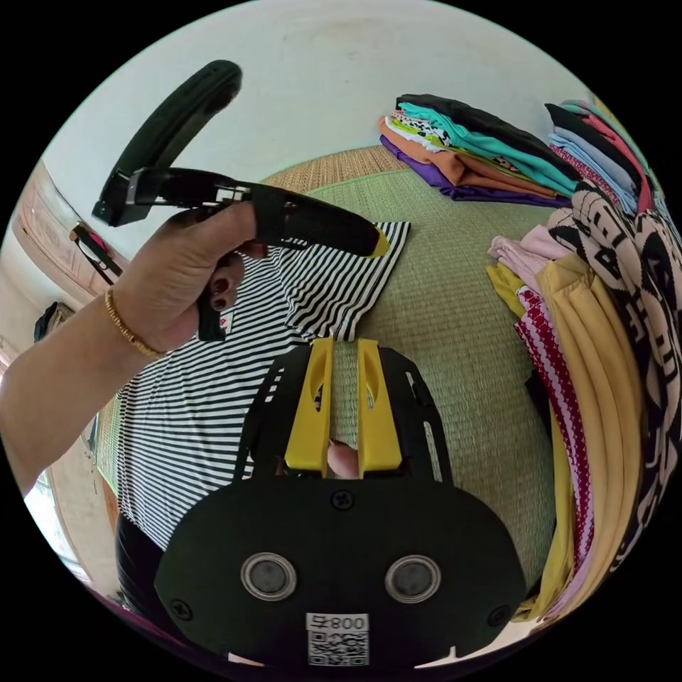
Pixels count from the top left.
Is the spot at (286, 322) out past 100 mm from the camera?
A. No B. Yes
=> B
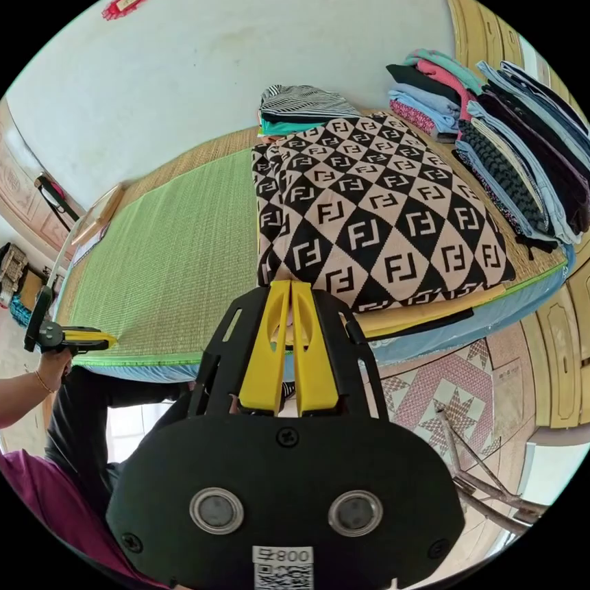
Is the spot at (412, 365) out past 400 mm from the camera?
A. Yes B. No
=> A
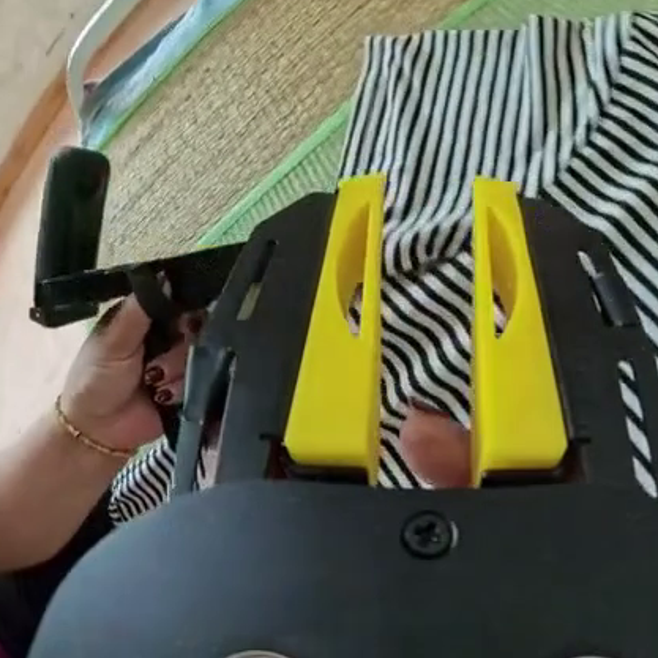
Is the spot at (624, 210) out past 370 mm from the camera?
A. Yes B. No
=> B
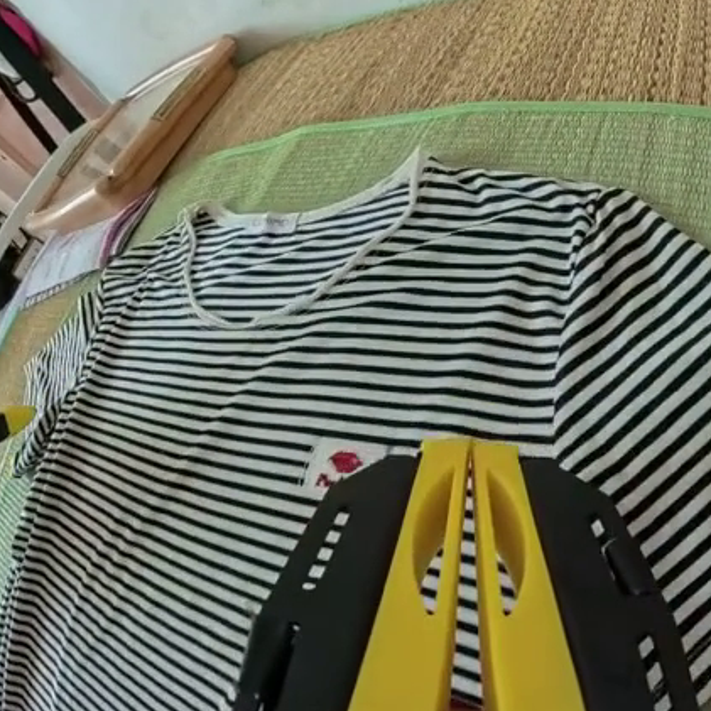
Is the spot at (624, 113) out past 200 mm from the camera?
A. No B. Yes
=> B
